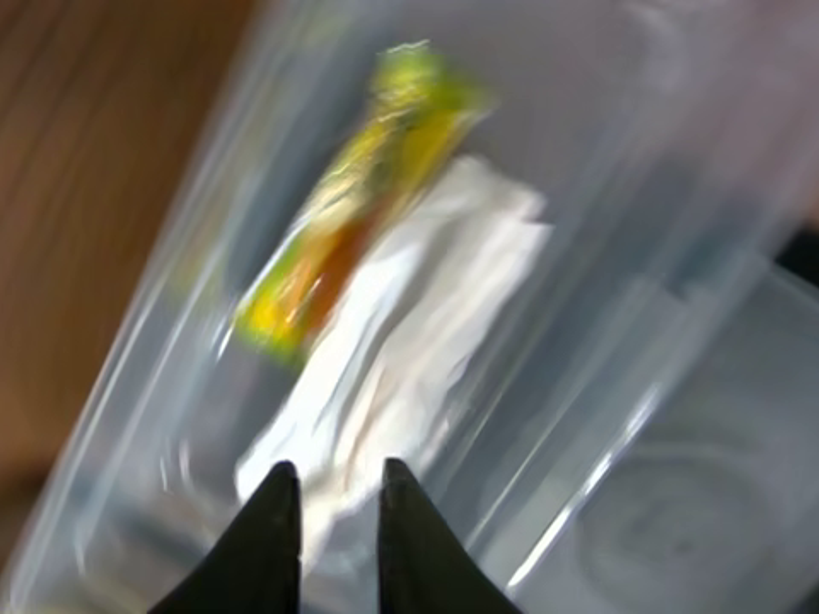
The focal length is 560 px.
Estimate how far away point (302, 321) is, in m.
0.224
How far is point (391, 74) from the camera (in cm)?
22.5
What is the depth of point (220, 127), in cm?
24.0
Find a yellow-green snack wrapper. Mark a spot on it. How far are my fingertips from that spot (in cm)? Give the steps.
Where the fingertips would meet: pixel (331, 508), depth ≈ 9.5 cm
Yellow-green snack wrapper: pixel (427, 108), depth ≈ 22.2 cm
Forward = object depth - fingertip depth = 22.2 - 9.5 = 12.7 cm
Right of the fingertips ≈ 3.8 cm
Down from the fingertips ≈ -11.4 cm
Straight-line distance = sqrt(forward^2 + right^2 + down^2) = sqrt(12.7^2 + 3.8^2 + (-11.4)^2) = 17.5 cm
